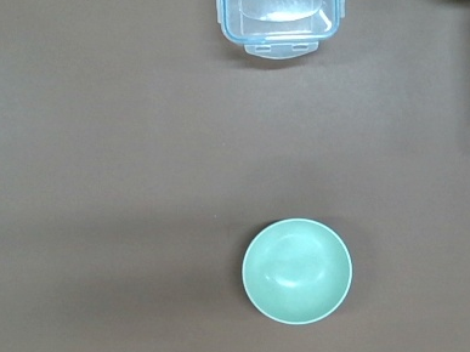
### narrower than 10 in, the green bowl at (296, 271)?
yes

